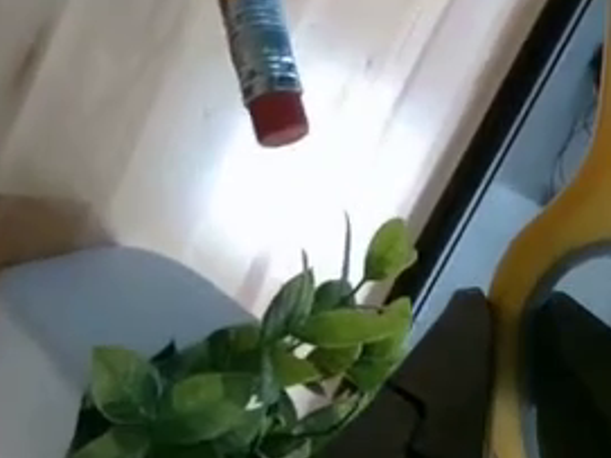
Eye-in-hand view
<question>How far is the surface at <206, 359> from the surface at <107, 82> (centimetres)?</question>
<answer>9.9</answer>
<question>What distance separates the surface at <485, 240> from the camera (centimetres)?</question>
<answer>52.1</answer>
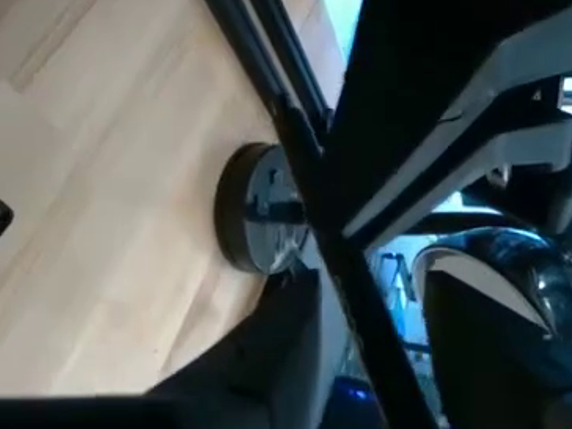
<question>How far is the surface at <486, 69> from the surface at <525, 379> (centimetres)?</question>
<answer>8.1</answer>
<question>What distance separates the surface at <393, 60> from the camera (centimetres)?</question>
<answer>12.5</answer>
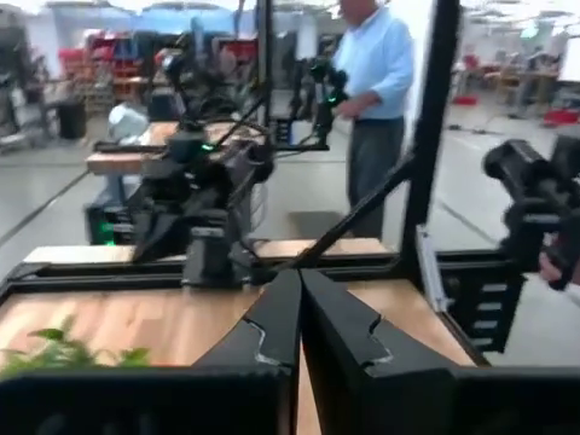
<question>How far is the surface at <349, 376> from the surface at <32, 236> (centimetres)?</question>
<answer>326.5</answer>
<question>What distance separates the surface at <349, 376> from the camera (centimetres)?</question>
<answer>6.6</answer>
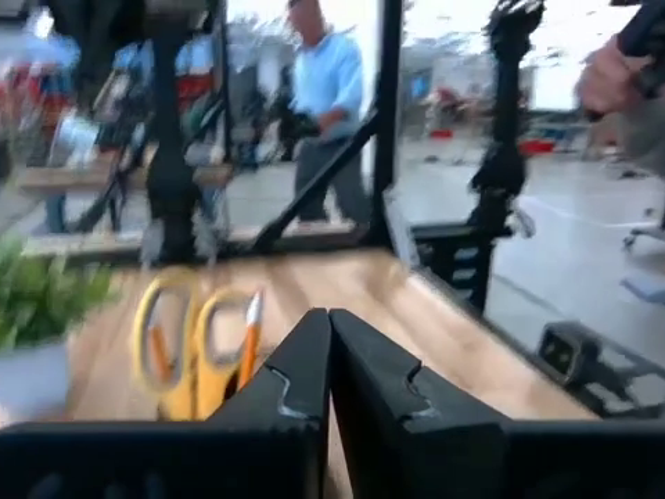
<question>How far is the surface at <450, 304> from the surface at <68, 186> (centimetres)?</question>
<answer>150.0</answer>
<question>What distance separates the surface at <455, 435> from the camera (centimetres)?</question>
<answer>4.7</answer>
